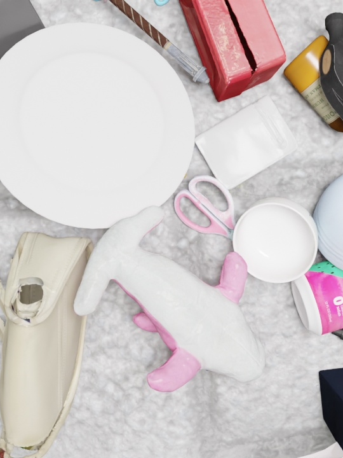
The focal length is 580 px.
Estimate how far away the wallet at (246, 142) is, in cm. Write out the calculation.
Edge pixels: (208, 166), (284, 120)
Physical span: about 11.5 cm
Span in the image = sqrt((284 - 208)^2 + (166 - 120)^2) = 89 px
Depth = focal length * physical span / span in the image = 580 * 11.5 / 89 = 74.9 cm
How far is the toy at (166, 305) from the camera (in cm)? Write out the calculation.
Edge pixels: (75, 297), (241, 296)
Physical span: about 20.0 cm
Span in the image = sqrt((241 - 75)^2 + (297 - 296)^2) = 166 px
Depth = focal length * physical span / span in the image = 580 * 20.0 / 166 = 69.9 cm
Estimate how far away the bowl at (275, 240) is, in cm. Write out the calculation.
Edge pixels: (232, 240), (318, 240)
Physical span: about 10.7 cm
Span in the image = 318 - 232 = 86 px
Depth = focal length * physical span / span in the image = 580 * 10.7 / 86 = 72.2 cm
